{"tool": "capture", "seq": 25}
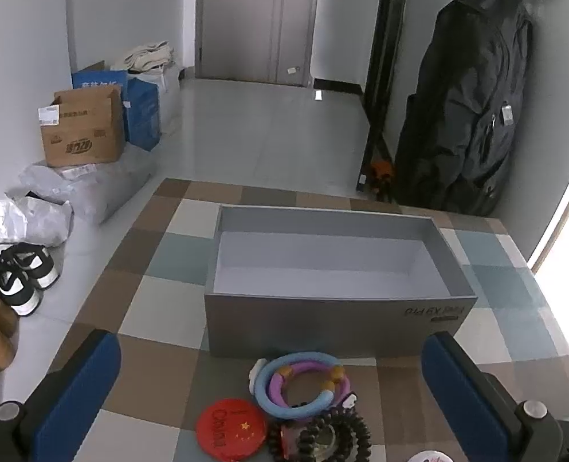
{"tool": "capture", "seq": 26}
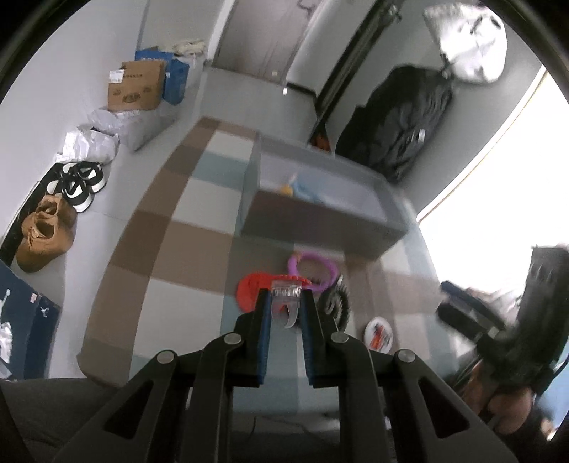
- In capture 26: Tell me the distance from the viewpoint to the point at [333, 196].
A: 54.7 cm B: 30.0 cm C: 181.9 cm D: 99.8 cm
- B
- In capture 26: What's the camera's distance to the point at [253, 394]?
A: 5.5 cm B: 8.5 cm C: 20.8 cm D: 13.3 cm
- D
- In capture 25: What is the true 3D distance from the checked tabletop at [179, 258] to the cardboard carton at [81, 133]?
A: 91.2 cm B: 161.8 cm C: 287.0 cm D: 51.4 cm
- A
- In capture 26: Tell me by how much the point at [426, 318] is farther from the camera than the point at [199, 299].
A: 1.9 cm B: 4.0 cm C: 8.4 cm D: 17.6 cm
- C
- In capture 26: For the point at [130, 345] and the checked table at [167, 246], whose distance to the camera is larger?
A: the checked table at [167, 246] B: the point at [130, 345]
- A
